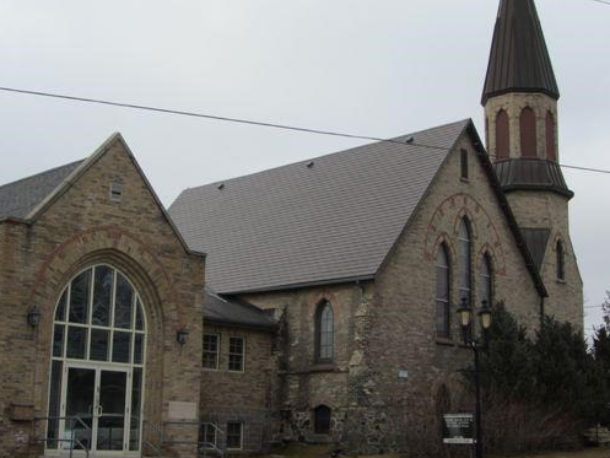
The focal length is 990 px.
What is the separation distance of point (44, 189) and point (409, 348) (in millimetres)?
13232

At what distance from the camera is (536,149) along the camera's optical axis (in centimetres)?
4207

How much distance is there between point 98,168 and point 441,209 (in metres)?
14.0

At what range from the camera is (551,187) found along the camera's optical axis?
136 ft

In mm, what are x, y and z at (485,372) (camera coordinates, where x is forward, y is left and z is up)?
(31855, -5833, -4643)

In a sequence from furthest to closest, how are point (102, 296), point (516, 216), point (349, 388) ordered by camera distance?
1. point (516, 216)
2. point (349, 388)
3. point (102, 296)

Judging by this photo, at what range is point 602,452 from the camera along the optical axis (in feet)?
108

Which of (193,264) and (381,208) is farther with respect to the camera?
(381,208)

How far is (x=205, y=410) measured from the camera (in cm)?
3115

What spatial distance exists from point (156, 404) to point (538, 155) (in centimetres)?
2275

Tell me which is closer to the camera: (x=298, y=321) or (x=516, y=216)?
(x=298, y=321)

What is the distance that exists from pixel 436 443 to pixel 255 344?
24.9 feet

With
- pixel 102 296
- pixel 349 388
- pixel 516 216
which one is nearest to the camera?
pixel 102 296

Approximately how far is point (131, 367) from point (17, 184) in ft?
23.8

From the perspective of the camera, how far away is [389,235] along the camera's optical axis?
32.6m

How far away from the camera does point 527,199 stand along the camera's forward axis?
41.5 metres

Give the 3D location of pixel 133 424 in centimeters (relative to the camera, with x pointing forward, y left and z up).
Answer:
(2573, 448, -509)

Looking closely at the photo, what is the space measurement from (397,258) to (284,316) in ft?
15.2

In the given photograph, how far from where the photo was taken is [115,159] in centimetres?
2547

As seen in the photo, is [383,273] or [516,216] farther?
[516,216]

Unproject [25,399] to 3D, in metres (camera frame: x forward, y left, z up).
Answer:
(23.12, 6.55, -4.00)

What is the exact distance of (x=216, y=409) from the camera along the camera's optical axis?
31522 millimetres

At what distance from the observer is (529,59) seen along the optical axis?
4346 centimetres
